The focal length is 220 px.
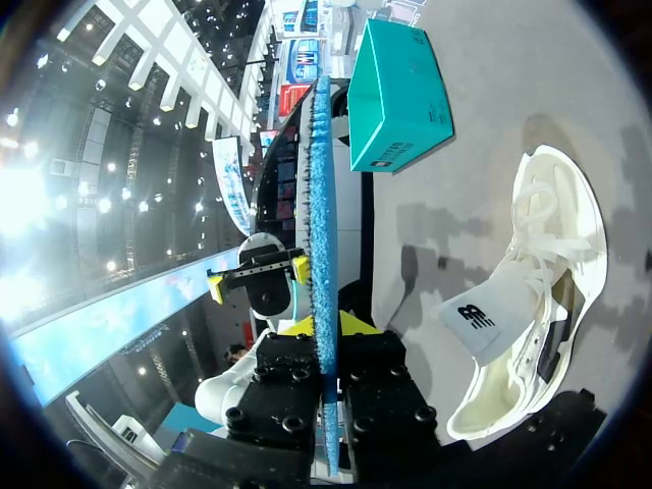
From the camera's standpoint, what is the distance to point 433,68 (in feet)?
0.989

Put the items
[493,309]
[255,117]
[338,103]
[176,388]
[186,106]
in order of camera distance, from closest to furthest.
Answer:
[493,309] < [338,103] < [176,388] < [186,106] < [255,117]

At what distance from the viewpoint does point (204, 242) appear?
6047mm

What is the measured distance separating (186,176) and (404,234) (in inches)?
257.33

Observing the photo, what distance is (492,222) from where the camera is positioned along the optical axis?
0.806 ft

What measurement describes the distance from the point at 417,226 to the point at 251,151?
692.7 cm

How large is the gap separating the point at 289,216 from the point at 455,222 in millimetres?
2490

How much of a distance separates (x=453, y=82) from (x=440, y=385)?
0.597 meters

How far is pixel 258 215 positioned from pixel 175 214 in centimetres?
403.9

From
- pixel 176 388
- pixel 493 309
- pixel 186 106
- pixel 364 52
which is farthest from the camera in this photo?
pixel 186 106

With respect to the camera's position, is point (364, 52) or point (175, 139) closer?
point (364, 52)

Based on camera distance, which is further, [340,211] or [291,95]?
[291,95]

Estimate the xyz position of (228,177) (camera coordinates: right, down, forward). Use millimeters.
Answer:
(-3115, -1743, 5951)

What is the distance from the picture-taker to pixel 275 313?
0.309 meters

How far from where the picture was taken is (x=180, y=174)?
4.915 metres

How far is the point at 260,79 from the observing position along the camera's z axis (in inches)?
241.43

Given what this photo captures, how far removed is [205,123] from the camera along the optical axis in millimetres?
5514

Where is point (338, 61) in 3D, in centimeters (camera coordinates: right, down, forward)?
(24.0, -505.7, 482.8)

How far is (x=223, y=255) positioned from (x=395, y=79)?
6923 mm

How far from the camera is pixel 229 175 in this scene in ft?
19.527

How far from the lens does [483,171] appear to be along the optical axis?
255mm

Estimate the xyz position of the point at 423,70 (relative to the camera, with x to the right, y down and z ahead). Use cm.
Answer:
(18.0, -31.7, 30.0)

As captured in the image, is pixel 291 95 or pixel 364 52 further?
pixel 291 95
